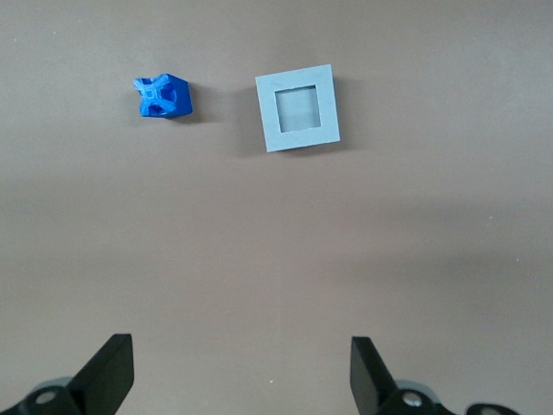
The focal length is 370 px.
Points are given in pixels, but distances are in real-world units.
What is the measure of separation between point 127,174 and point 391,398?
1.732 feet

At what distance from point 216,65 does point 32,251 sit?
16.39 inches

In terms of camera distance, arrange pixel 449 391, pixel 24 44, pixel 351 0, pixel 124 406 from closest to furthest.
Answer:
pixel 351 0 → pixel 24 44 → pixel 449 391 → pixel 124 406

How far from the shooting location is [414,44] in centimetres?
49.8

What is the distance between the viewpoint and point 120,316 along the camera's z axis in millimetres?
600

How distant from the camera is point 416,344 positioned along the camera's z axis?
581 mm

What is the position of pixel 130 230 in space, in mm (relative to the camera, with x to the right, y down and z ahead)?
(-227, 36, 570)

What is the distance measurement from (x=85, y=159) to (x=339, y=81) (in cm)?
39.1

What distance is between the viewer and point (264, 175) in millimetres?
543

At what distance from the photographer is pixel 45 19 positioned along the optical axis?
0.515 meters

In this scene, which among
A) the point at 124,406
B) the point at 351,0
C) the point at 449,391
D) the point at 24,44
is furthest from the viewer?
the point at 124,406

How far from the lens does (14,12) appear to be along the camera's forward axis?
0.515 meters

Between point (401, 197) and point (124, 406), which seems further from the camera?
point (124, 406)

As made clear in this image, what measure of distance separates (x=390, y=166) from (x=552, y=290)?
0.311m

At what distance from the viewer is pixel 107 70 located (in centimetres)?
52.4

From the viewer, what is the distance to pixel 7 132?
21.61 inches

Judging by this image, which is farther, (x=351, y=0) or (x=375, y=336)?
(x=375, y=336)

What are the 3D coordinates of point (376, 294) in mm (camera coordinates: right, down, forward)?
(153, 134, 569)

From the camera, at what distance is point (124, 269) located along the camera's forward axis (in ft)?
1.912

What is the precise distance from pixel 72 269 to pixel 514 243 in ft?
2.237

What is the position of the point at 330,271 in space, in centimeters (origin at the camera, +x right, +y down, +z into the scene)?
(8.2, 9.8, 56.6)

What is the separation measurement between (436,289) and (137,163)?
1.610 ft

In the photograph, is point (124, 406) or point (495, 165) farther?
point (124, 406)
